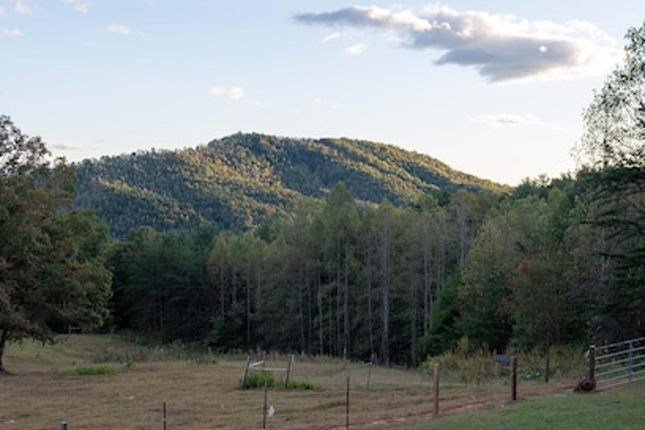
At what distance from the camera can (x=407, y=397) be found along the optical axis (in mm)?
23716

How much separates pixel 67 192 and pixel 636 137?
28275 mm

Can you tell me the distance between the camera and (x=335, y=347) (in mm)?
67344

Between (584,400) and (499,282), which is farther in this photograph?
(499,282)

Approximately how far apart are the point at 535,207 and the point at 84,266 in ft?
119

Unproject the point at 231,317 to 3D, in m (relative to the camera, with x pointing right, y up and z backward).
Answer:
(-10.65, -11.97, -78.19)

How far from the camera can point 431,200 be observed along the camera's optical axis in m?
71.0

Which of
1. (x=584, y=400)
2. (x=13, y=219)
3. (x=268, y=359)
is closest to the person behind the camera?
(x=584, y=400)

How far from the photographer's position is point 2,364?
3751 centimetres

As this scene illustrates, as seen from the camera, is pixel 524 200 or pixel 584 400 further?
pixel 524 200

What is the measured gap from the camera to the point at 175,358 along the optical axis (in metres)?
41.8

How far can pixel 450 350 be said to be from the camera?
45.0 meters

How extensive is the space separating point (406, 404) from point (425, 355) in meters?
32.2

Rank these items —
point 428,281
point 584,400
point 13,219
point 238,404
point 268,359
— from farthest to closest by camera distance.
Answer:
point 428,281 → point 268,359 → point 13,219 → point 238,404 → point 584,400

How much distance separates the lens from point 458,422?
15.9m

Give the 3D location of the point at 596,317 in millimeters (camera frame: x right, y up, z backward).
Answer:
(12322, -4624, -30429)

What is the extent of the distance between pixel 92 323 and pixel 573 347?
969 inches

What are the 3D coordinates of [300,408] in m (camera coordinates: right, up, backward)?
(-0.72, -6.32, -21.69)

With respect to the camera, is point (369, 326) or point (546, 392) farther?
point (369, 326)

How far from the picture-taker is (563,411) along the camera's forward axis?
15930 mm

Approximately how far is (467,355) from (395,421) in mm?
21579

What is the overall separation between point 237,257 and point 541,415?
6513 cm

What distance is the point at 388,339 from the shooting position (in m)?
61.0
